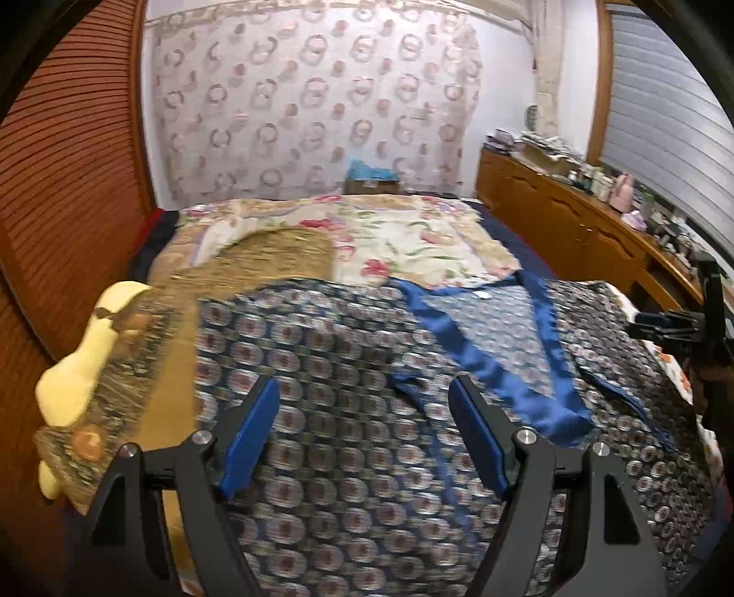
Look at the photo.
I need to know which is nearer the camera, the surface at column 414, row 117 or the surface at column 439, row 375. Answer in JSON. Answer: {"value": "surface at column 439, row 375"}
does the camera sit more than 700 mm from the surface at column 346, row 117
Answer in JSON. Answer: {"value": true}
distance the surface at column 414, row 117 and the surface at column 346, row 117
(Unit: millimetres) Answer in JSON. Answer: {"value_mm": 474}
